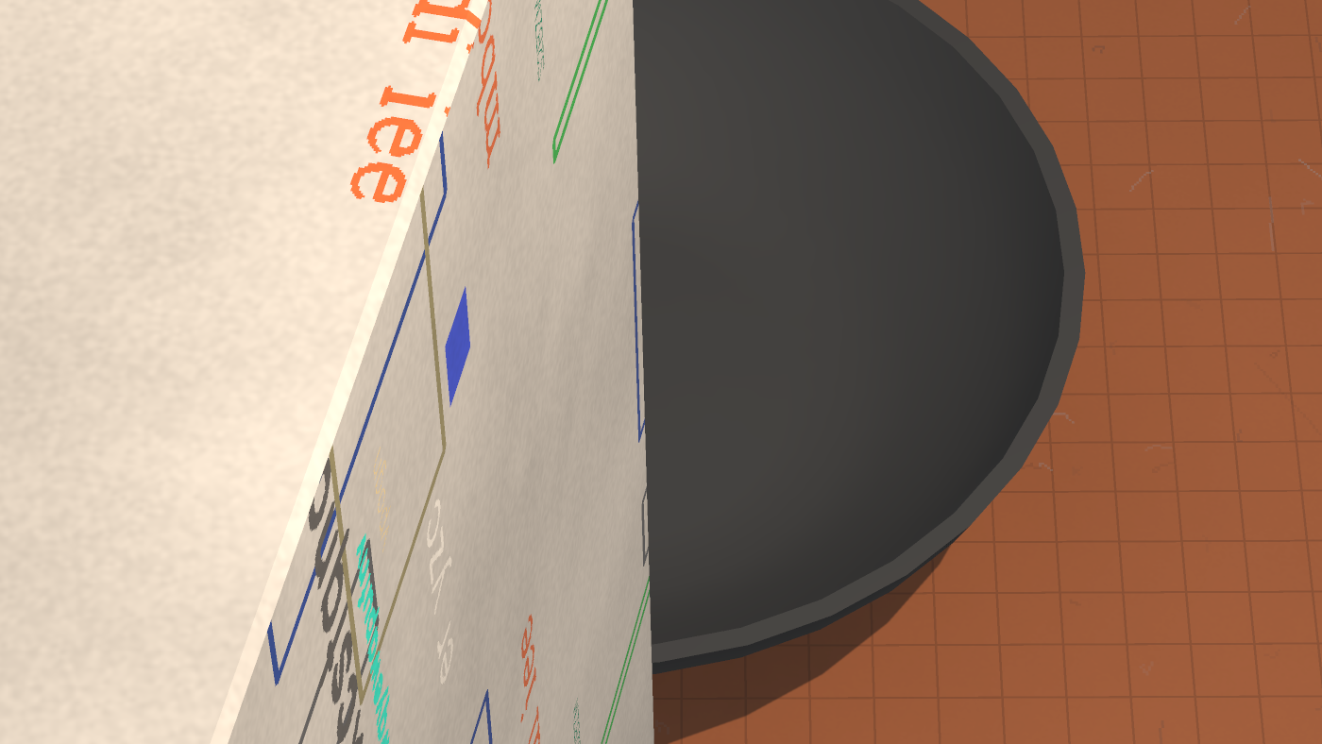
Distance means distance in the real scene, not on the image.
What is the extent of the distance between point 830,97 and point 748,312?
0.036 m

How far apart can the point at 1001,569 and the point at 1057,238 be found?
0.160ft

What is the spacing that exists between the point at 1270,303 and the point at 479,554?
35.2cm

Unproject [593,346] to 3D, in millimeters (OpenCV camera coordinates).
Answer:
(-6, -2, 359)

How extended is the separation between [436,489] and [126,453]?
0.131ft

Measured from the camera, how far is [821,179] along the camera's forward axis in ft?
2.173

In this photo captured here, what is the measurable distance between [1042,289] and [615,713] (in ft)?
0.764

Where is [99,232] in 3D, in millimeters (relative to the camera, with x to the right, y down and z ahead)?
(-36, -9, 280)

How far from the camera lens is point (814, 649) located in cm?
62.1

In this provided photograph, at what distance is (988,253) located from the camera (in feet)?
2.102

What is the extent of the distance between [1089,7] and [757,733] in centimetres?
15.0

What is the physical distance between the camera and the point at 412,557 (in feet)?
0.985

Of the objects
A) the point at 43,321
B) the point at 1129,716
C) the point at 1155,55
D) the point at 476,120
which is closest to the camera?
the point at 43,321

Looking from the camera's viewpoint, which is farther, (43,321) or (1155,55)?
(1155,55)

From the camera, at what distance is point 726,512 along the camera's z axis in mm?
631

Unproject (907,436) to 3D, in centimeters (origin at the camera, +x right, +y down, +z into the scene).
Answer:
(3.6, 0.9, 63.3)

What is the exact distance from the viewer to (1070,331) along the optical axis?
613mm

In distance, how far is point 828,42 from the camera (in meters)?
0.662

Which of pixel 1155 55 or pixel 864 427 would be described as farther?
pixel 1155 55

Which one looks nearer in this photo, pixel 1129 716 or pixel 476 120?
pixel 476 120

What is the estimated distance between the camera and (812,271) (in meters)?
0.658

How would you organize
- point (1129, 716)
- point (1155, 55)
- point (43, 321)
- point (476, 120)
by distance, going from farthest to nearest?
point (1155, 55), point (1129, 716), point (476, 120), point (43, 321)

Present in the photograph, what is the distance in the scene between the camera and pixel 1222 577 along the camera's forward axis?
0.628 m
